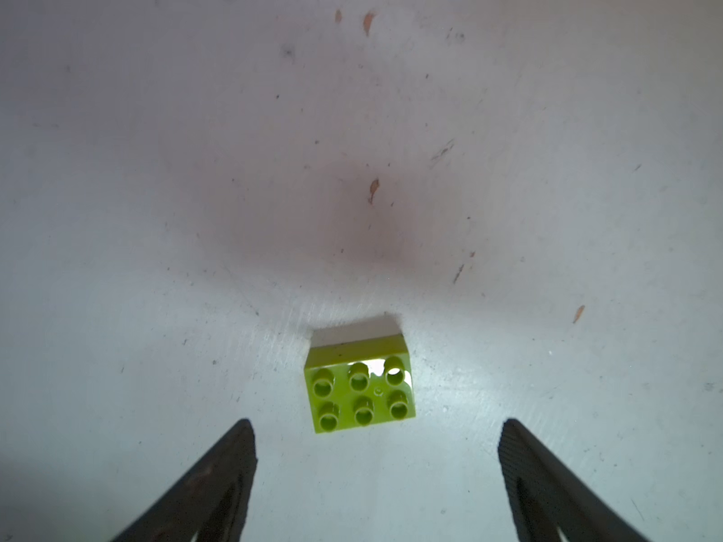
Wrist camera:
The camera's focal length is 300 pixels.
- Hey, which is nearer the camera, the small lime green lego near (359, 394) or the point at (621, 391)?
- the small lime green lego near (359, 394)
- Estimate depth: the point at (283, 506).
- around 17.5 centimetres
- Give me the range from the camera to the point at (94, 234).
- around 14.3 centimetres
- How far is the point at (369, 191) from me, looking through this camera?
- around 14.0 centimetres
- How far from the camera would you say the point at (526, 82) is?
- around 13.1 centimetres
